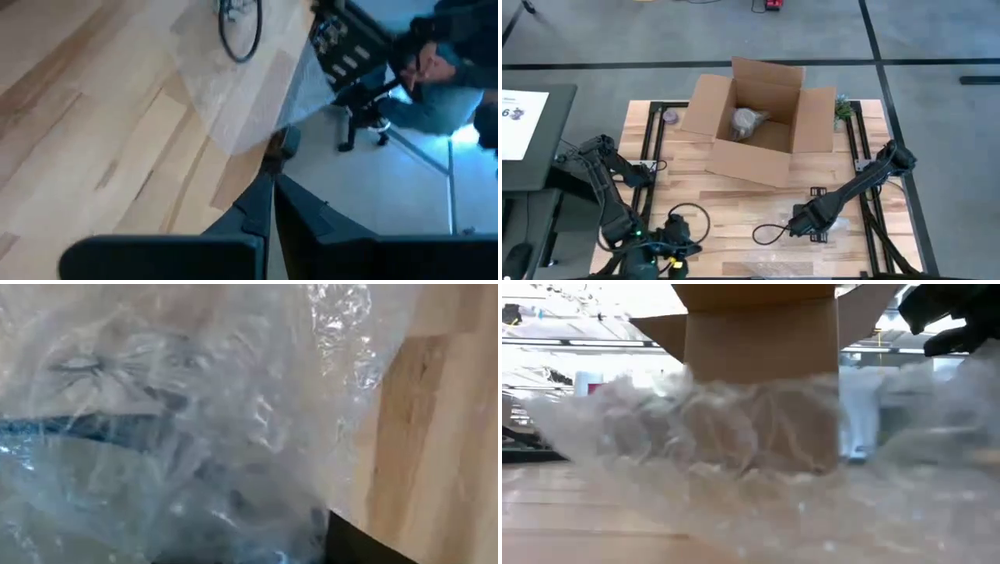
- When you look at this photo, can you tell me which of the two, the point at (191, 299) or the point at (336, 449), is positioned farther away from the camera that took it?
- My answer is the point at (336, 449).
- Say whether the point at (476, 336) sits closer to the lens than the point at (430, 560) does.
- yep
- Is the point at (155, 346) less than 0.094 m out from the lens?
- nope
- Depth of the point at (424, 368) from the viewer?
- It's 0.163 m away.
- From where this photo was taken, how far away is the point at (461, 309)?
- 0.152 m, roughly.
